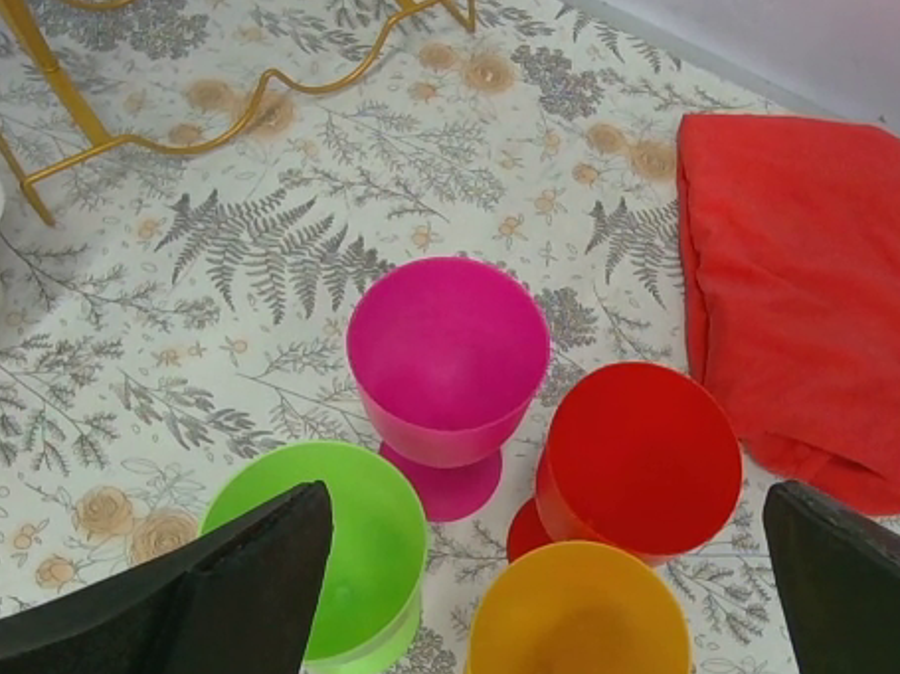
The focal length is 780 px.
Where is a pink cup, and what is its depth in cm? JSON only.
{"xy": [448, 337], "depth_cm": 38.1}
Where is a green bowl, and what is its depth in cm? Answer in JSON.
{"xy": [368, 617], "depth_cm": 30.8}
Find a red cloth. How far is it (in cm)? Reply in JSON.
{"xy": [829, 340], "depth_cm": 50.5}
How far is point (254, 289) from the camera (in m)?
0.502
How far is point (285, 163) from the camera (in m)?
0.544
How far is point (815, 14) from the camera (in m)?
0.605
